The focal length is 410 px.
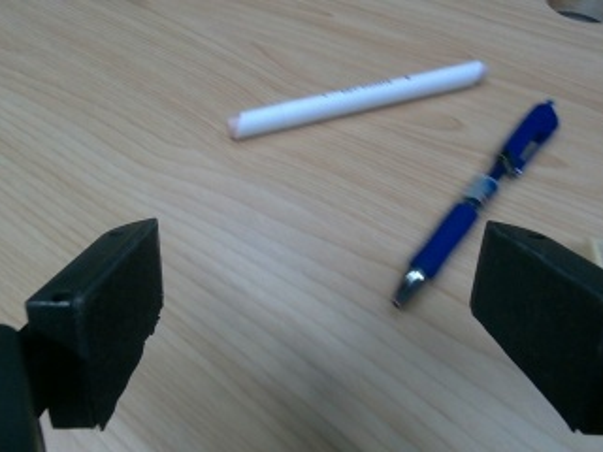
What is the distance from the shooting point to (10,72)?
243mm

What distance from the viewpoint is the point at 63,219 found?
0.585 ft

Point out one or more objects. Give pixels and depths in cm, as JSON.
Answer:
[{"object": "white pen", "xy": [358, 96], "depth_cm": 21.5}, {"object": "blue pen", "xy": [472, 202], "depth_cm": 17.7}]

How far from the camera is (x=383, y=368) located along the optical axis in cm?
14.4

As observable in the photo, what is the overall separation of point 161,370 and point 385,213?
0.366 ft

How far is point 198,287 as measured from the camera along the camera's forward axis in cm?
16.1

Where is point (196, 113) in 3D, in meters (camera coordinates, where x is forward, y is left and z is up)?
(0.221, 0.058, 0.062)

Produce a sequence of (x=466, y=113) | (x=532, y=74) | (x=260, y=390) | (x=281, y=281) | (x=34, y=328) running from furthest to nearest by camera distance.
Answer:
1. (x=532, y=74)
2. (x=466, y=113)
3. (x=281, y=281)
4. (x=260, y=390)
5. (x=34, y=328)

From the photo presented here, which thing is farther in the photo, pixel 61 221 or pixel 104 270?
pixel 61 221

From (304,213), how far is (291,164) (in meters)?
0.031

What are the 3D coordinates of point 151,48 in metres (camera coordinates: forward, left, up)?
(0.260, 0.098, 0.116)

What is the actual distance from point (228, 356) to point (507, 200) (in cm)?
13.9

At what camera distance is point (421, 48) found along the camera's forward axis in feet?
0.856

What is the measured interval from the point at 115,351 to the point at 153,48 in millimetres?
241

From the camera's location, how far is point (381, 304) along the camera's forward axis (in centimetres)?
15.8

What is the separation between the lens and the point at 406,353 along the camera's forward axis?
0.147 m

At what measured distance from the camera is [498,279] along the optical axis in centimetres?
9.3

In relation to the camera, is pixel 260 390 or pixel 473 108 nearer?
pixel 260 390
